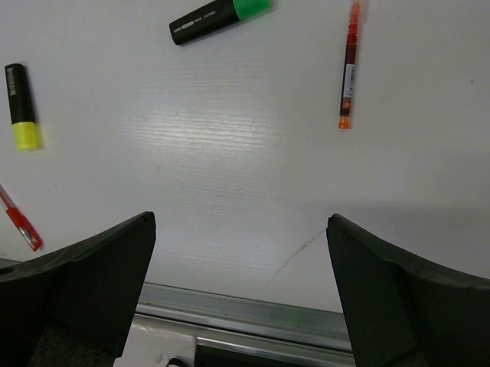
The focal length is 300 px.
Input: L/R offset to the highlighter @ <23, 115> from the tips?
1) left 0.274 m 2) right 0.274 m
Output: 1)
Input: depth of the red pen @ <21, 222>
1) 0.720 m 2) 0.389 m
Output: 2)
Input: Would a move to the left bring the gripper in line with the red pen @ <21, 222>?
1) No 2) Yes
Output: 2)
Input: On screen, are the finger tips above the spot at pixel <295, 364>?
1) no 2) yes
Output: 2)
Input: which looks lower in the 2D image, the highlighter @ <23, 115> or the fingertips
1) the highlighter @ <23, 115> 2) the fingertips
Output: 2)
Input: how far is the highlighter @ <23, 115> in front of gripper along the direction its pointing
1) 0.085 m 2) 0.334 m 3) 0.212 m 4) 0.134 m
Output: 3)
